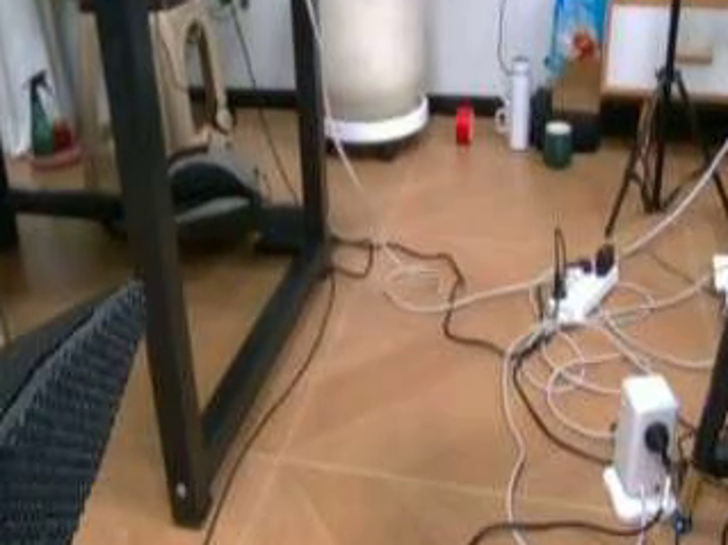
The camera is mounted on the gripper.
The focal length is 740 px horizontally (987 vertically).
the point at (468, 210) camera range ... 2.03m.
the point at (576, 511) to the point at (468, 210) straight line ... 0.96m.
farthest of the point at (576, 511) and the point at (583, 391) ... The point at (583, 391).
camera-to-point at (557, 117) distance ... 2.30m.
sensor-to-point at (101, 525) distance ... 1.20m.
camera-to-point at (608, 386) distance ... 1.41m.
